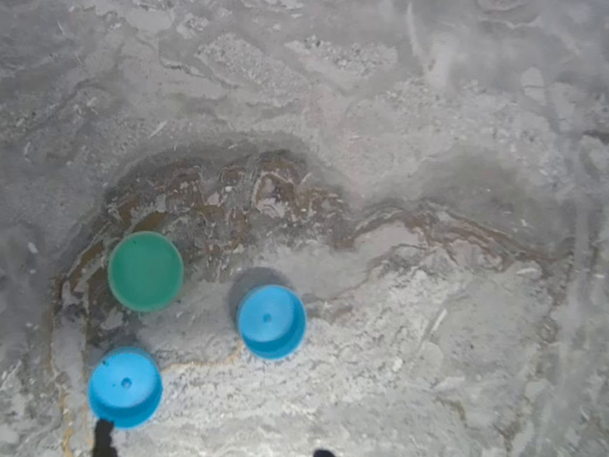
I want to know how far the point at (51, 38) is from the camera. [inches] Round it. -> 5 in
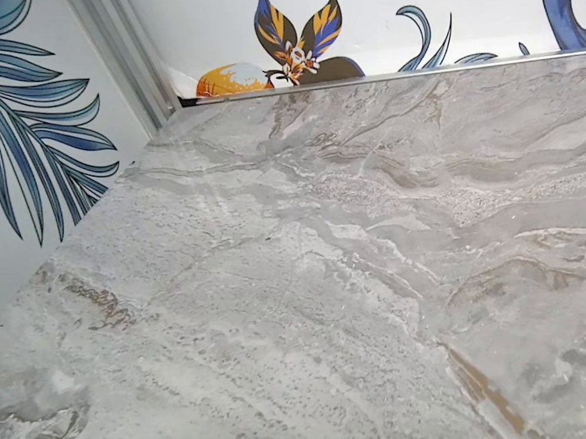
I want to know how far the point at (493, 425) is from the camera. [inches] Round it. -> 6 in
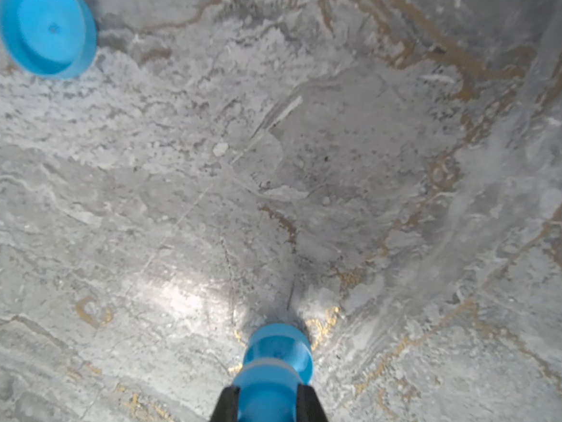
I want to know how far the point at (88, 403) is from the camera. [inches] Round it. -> 5 in
